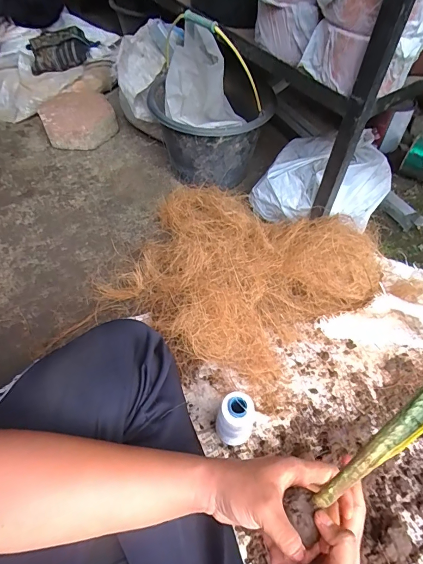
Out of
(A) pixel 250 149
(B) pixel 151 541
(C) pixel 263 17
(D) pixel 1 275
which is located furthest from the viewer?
(A) pixel 250 149

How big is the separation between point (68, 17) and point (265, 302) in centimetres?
123.2

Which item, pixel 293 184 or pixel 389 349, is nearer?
pixel 389 349

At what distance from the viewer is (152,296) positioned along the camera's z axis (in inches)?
26.97

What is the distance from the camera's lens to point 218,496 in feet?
1.195

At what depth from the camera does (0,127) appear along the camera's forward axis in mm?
1098

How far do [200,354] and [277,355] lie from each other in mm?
150

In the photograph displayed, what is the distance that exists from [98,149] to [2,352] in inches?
24.20

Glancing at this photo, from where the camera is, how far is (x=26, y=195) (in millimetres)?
890

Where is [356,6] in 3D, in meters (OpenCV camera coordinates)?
(0.196, -0.372, 0.481)

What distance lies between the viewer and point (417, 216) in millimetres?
825

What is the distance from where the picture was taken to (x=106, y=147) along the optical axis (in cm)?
100.1

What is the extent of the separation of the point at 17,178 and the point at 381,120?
3.165ft

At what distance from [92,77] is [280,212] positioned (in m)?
0.773

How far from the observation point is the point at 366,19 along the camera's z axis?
0.478m

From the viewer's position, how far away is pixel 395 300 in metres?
0.623

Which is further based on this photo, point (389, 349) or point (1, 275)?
point (1, 275)

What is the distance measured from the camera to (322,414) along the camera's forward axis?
22.84 inches

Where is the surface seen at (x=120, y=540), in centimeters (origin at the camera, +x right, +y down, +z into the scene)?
(-10.2, 29.0, 39.9)

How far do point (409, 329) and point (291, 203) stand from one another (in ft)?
1.087

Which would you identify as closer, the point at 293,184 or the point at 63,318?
the point at 63,318

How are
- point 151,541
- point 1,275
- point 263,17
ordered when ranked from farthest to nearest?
1. point 1,275
2. point 263,17
3. point 151,541

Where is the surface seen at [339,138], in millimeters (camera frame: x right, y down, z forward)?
(211, -238, 587)
